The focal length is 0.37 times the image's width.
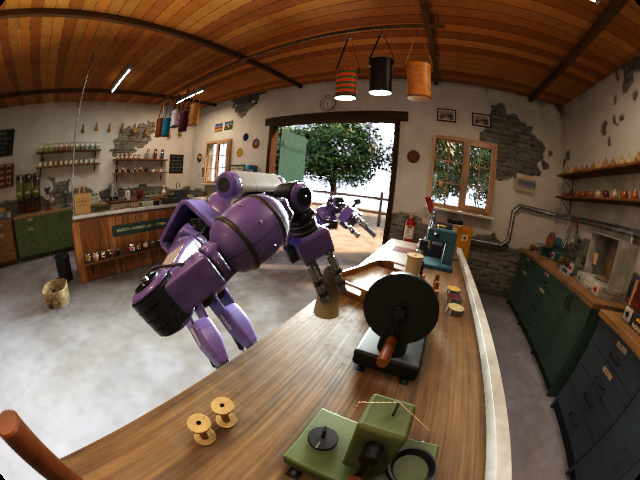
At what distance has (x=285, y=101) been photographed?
4.11m

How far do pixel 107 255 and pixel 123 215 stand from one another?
601 mm

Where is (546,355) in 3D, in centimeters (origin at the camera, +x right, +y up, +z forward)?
(198.9, -101.4, 123.6)

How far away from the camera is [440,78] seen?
269.0 cm

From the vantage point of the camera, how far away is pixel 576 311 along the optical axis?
997 mm

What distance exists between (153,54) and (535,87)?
522.6 centimetres

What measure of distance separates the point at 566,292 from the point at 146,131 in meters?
7.64

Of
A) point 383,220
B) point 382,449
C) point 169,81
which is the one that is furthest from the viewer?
point 383,220

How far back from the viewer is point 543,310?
5.149 feet

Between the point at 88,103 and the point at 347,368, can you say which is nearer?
the point at 347,368

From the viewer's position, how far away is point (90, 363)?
1032 mm

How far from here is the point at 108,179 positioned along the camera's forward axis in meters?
3.80

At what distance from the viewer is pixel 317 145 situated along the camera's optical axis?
351.36 inches

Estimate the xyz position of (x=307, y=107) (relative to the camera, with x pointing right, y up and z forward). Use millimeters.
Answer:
(-230, 2437, 3925)

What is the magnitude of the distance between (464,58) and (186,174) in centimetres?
670.4

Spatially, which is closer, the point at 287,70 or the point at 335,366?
the point at 335,366

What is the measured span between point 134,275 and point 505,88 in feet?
19.55

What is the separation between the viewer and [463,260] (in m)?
1.50

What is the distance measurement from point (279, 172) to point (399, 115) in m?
2.65

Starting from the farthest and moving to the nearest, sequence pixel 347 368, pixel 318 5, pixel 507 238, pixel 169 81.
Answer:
1. pixel 169 81
2. pixel 507 238
3. pixel 318 5
4. pixel 347 368

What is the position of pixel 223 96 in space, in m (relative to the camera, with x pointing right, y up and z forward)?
(-2.212, 3.289, 4.478)

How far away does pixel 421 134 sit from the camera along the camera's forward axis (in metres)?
3.13

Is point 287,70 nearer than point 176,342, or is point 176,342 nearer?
point 176,342
